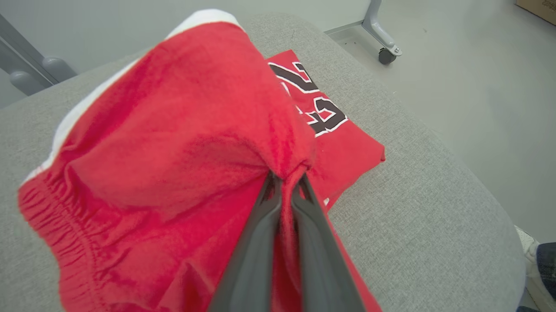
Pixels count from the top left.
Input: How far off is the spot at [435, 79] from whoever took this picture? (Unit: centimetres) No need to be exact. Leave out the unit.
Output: 77
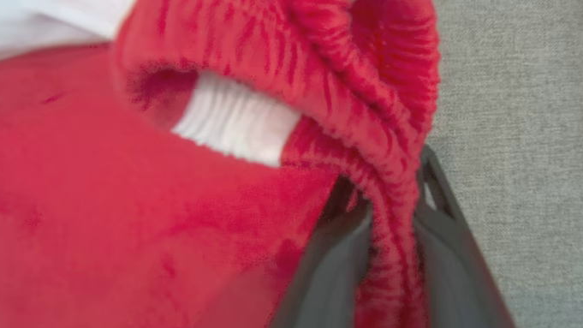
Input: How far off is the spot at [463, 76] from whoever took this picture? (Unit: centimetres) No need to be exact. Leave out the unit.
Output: 15
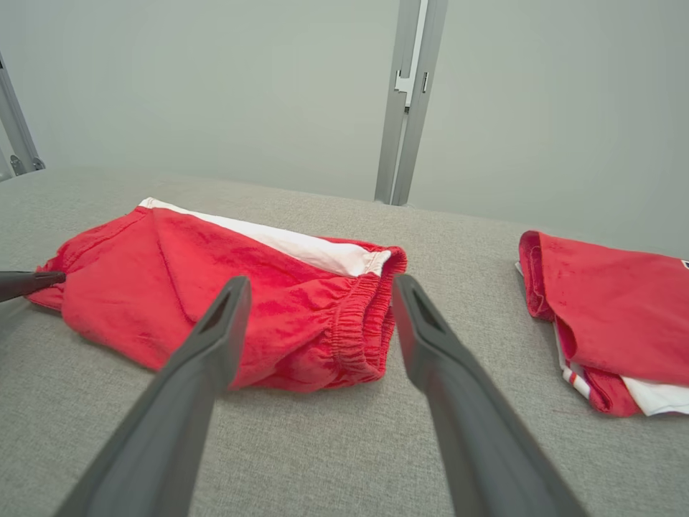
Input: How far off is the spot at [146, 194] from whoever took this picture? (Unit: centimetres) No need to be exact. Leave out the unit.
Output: 46
